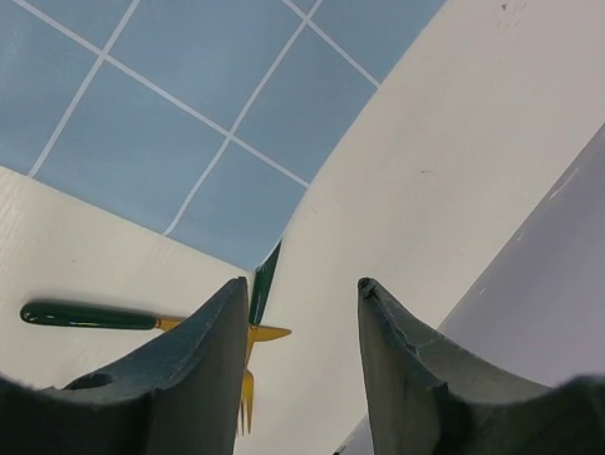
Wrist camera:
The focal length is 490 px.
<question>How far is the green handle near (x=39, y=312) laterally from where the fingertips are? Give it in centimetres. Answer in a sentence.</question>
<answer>Centering the tool tip on the green handle near (x=39, y=312) calls for a sideways translation of 16.3 cm left.</answer>
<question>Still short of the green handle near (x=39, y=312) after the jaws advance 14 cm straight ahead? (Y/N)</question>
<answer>N</answer>
